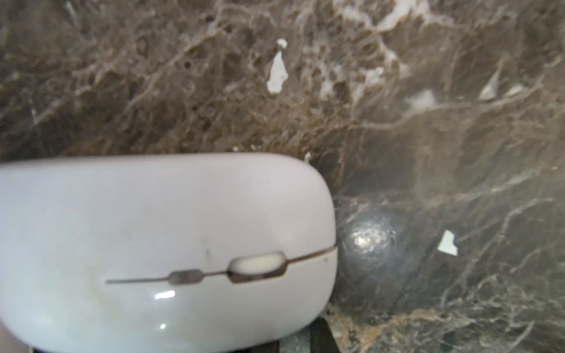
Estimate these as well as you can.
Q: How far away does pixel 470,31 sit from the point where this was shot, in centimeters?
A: 8.0
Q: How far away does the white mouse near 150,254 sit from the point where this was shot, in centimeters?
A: 6.5
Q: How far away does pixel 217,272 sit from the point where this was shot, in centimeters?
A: 6.7
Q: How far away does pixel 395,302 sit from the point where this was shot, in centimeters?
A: 9.6
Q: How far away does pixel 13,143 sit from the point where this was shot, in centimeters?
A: 8.5
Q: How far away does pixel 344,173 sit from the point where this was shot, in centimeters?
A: 8.7
